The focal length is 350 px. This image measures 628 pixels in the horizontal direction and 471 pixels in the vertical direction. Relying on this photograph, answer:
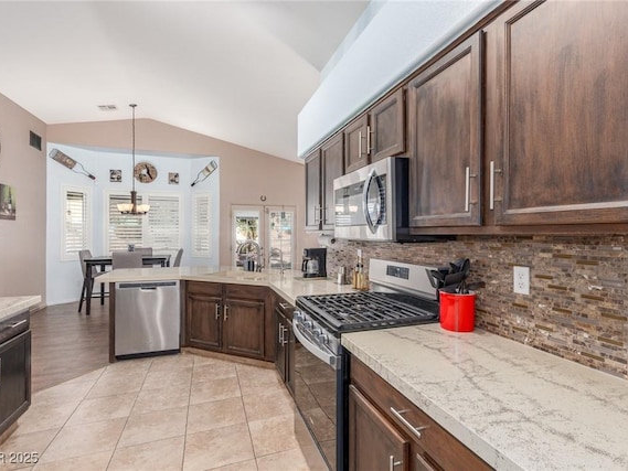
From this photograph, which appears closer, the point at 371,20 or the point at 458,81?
the point at 458,81

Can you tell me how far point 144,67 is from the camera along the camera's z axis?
459 centimetres

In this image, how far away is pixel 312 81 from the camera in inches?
155

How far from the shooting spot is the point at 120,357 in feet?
12.1

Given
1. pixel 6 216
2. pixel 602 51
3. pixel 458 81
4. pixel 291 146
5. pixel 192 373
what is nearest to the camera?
pixel 602 51

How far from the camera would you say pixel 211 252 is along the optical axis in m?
7.37

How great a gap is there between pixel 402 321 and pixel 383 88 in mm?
1277

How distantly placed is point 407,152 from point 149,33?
3.44 m

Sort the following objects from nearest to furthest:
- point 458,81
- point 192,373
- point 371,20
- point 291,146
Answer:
point 458,81, point 371,20, point 192,373, point 291,146

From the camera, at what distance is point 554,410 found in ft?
2.86

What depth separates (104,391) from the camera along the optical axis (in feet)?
9.89

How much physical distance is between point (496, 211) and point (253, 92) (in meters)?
4.13

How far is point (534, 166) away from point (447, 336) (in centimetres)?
81

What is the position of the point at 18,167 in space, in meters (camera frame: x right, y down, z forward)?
(-4.42, -1.03, 5.42)

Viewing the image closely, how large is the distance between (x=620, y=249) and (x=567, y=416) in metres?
0.57

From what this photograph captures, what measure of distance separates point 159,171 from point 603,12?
7718mm

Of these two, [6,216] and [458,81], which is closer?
[458,81]

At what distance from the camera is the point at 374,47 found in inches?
80.4

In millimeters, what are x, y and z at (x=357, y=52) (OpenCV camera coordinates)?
(286, -1203, 2271)

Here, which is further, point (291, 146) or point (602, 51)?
point (291, 146)

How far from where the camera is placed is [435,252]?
199cm

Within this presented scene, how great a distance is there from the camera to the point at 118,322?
3.67 m

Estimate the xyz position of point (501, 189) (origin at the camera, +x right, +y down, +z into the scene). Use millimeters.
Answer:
(651, -161, 1175)
